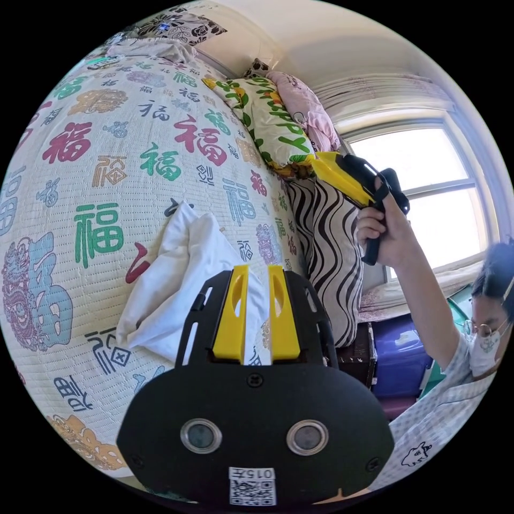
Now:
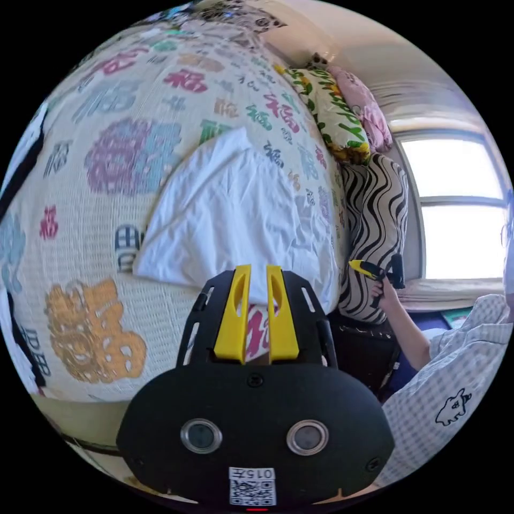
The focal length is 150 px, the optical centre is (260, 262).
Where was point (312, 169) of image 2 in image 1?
[246, 207]
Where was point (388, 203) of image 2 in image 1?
[342, 221]
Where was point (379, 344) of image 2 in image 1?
[352, 368]
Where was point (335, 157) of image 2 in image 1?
[278, 175]
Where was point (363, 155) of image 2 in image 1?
[310, 167]
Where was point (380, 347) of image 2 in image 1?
[354, 371]
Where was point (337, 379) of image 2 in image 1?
on the gripper
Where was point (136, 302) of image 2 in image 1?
out of view
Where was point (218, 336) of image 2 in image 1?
on the gripper
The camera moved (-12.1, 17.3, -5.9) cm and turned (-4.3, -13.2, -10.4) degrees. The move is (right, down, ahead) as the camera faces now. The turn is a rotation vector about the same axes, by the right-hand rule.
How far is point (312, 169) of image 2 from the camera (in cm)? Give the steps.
Match in image 1: (246, 207)
Lens distortion: too large to triangulate
Depth by eye ≈ 56.5 cm
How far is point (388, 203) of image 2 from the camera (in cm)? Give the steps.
Match in image 1: (342, 221)
Lens distortion: too large to triangulate
Depth by eye ≈ 63.9 cm
